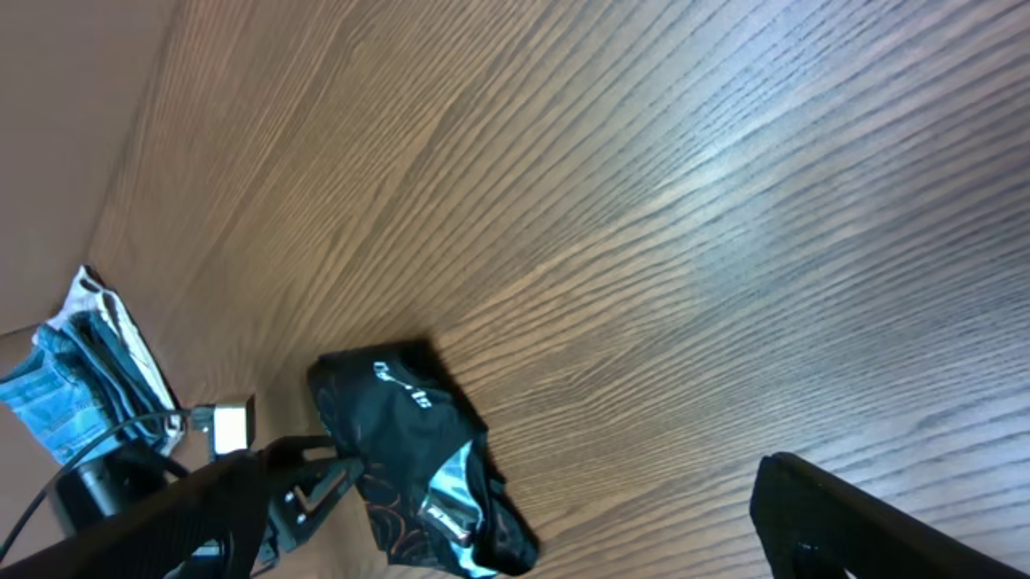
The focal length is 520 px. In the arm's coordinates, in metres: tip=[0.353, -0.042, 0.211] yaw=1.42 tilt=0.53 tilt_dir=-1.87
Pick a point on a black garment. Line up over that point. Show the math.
Black garment: pixel (403, 420)
Where the gripper would land: (724, 230)
Gap right in the image ≈ -0.215 m
Gap up in the image ≈ -0.179 m
Image right, in the arm's axes = (cos(yaw), sin(yaw)) = (cos(1.42), sin(1.42)) = (0.150, 0.989)
Image up, in the arm's axes = (-sin(yaw), cos(yaw)) = (-0.989, 0.150)
Move = gap right × image right + gap up × image up = -0.215 × (0.150, 0.989) + (-0.179) × (-0.989, 0.150) = (0.145, -0.239) m
Target = tip + move = (0.353, -0.042) + (0.145, -0.239) = (0.498, -0.281) m
Distance to move = √(0.145² + (-0.239)²) = 0.280 m
Lined up already (within 0.02 m)? 0.280 ≥ 0.02, so no
